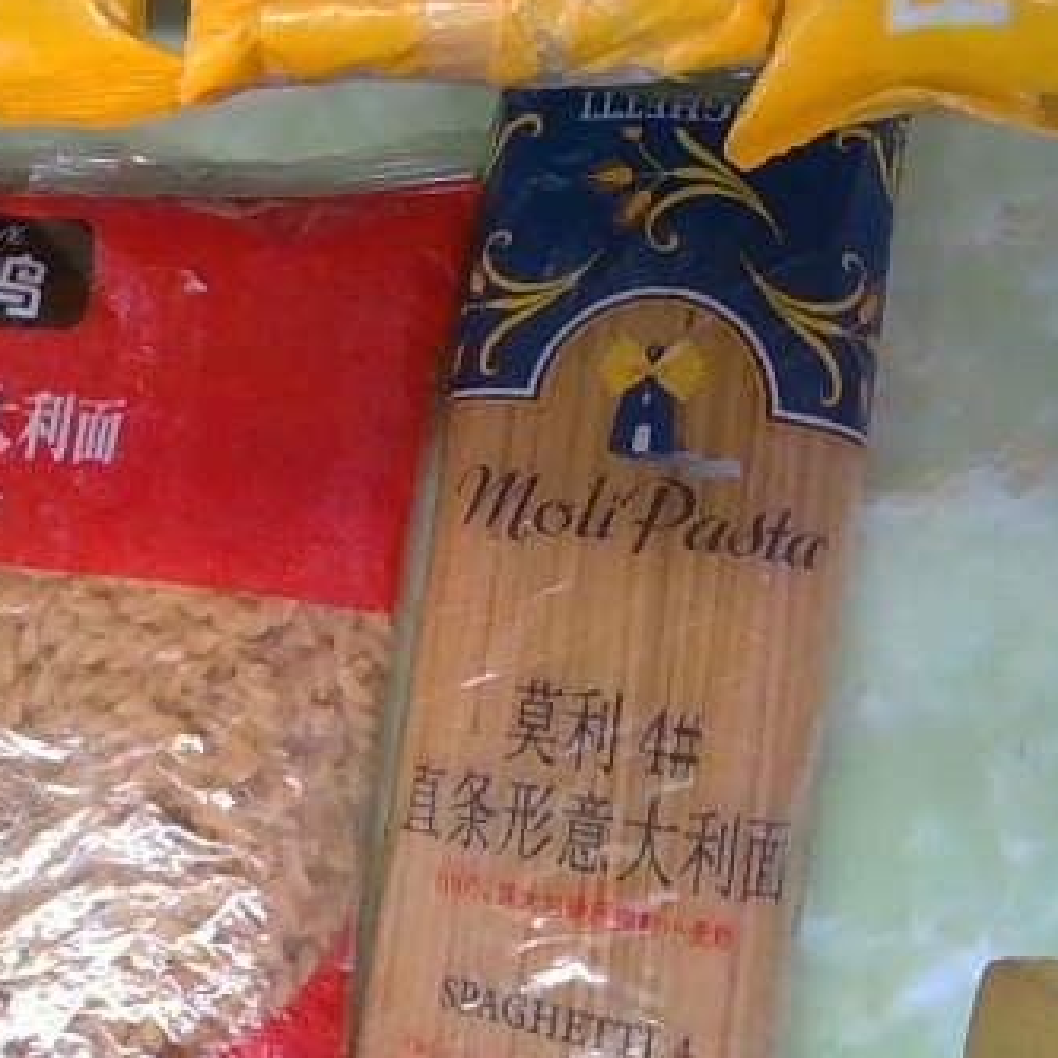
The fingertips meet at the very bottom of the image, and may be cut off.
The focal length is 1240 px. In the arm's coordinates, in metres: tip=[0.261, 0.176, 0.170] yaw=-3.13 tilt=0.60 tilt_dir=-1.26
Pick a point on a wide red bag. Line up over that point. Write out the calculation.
Wide red bag: at (14, 494)
Going straight down, the gripper lands at: (560, 853)
Offset right in the image ≈ -0.100 m
Offset up in the image ≈ 0.068 m
Image right, in the arm's axes = (cos(yaw), sin(yaw)) = (cos(-3.13), sin(-3.13)) = (-1.000, -0.012)
Image up, in the arm's axes = (-sin(yaw), cos(yaw)) = (0.012, -1.000)
Move = offset right × image right + offset up × image up = -0.100 × (-1.000, -0.012) + 0.068 × (0.012, -1.000) = (0.101, -0.067) m
New position = tip + move = (0.261, 0.176) + (0.101, -0.067) = (0.362, 0.109) m
Distance to move = √(0.101² + (-0.067)²) = 0.121 m
Lined up before the move (within 0.02 m)? 0.121 ≥ 0.02, so no
